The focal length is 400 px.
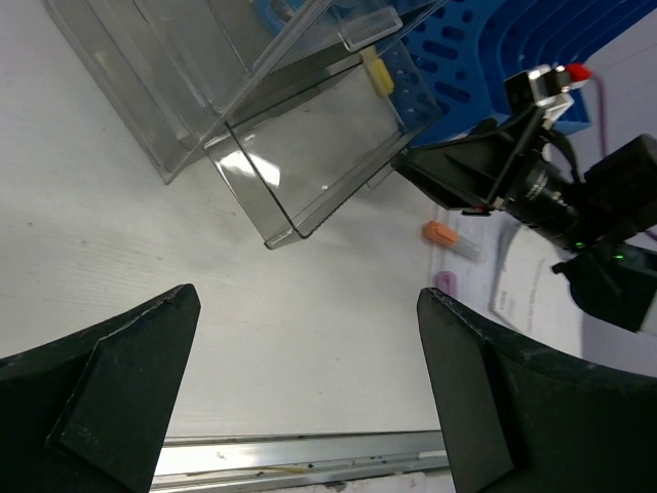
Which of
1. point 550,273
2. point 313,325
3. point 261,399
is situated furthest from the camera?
point 550,273

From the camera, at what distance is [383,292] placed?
1.513ft

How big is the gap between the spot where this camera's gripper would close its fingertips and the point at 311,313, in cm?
25.3

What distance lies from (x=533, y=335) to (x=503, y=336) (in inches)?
23.94

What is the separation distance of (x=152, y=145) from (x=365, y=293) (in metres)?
0.258

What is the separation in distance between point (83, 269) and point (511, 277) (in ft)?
1.845

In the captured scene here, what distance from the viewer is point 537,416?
0.223ft

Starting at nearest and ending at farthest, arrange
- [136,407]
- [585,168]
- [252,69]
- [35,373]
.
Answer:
[35,373] < [136,407] < [252,69] < [585,168]

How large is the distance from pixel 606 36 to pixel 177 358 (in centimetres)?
73.2

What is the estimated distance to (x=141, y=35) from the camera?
0.254 meters

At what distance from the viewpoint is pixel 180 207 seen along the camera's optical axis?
341mm

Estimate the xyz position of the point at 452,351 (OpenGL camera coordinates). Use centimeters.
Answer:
(3.7, -2.8, -11.2)

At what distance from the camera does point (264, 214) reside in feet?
0.944

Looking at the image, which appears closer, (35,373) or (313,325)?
(35,373)

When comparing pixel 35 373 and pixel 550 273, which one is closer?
pixel 35 373

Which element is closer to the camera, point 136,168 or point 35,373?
point 35,373

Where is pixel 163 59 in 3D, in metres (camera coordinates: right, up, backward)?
(-0.099, 0.121, -0.253)

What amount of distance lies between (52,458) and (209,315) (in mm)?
270

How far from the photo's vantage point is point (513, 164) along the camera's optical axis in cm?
35.2

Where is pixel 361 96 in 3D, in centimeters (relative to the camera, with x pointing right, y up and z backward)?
(5.2, 19.4, -50.6)

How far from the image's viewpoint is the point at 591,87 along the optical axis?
33.86 inches

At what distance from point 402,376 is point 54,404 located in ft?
1.382

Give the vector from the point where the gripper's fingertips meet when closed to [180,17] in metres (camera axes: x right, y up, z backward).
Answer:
(-0.073, 0.147, -0.074)

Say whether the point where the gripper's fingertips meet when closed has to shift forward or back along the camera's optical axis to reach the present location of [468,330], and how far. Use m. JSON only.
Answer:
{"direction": "back", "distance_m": 0.050}

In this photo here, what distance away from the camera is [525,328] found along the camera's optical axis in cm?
60.9

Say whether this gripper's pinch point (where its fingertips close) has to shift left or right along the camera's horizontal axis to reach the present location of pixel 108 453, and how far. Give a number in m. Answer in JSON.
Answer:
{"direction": "left", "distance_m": 0.042}

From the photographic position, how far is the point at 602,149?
81.7cm
